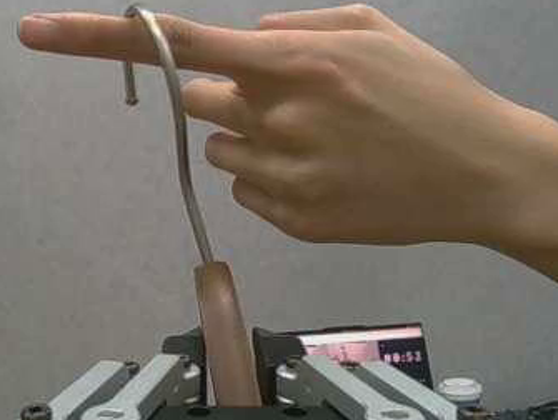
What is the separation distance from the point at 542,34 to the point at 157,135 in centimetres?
99.2

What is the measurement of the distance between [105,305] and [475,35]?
44.02 inches

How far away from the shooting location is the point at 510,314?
1.647 meters

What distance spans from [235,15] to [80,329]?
83.6 cm

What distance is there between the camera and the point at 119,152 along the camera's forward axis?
1.516 m

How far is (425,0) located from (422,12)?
0.031 meters

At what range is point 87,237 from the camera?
1.493 metres

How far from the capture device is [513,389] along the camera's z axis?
1.637 m

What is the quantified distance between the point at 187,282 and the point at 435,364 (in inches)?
24.53

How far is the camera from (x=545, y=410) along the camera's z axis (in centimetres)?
158.2

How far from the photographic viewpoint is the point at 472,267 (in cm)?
163.8

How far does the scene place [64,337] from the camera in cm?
147.1

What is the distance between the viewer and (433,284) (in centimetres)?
162.1

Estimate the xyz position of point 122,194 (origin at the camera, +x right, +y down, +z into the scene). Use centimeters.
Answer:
(-37.0, -3.7, 151.2)

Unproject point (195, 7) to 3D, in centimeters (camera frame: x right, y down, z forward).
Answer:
(-20.2, -48.9, 155.6)

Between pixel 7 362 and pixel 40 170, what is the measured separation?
0.452m

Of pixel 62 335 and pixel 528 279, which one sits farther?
pixel 528 279

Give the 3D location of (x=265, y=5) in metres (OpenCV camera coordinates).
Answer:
(-0.034, -0.499, 1.593)

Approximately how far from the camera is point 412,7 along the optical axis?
5.428 ft
